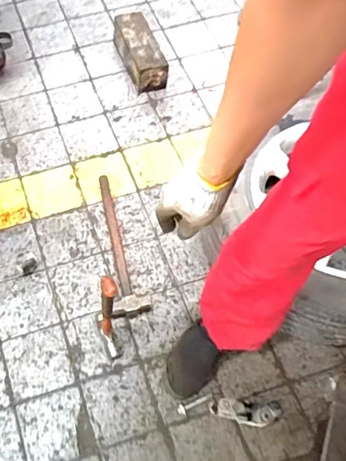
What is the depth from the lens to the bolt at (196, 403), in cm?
104.1
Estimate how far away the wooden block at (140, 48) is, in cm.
148.4
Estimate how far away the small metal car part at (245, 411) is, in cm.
100.5
